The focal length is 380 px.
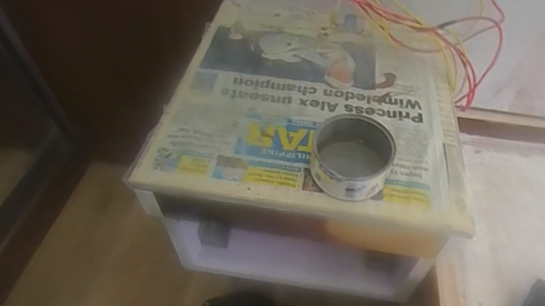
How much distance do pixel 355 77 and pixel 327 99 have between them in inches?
2.28

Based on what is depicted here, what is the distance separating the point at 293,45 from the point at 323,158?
193mm

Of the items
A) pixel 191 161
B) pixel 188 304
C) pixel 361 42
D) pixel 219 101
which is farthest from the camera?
pixel 188 304

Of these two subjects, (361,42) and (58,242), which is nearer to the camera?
(361,42)

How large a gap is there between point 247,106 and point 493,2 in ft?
1.01

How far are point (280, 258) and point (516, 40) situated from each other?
0.50 metres

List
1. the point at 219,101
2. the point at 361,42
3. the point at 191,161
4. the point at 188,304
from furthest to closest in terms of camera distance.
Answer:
the point at 188,304 > the point at 361,42 > the point at 219,101 > the point at 191,161

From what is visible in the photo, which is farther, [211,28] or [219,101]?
[211,28]

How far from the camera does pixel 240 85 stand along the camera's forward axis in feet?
1.56

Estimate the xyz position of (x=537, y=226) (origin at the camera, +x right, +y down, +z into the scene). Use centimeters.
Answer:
(42.1, 11.8, 57.1)

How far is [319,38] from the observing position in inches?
21.33

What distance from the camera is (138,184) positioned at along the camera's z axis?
15.33 inches

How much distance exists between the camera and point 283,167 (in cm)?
40.0

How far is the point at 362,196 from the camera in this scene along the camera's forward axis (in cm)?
36.9

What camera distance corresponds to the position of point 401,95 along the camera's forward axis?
46.9 centimetres

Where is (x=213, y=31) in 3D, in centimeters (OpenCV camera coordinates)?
(-8.2, -17.2, 55.1)

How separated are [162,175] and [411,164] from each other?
260 millimetres

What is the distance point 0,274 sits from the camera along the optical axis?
86.5cm

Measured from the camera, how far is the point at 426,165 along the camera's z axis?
39.9 cm

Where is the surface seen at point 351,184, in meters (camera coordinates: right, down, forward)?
(0.074, 0.029, 0.350)

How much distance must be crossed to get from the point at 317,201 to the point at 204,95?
191mm

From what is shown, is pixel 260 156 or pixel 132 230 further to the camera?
pixel 132 230

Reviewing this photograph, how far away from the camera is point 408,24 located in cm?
45.3
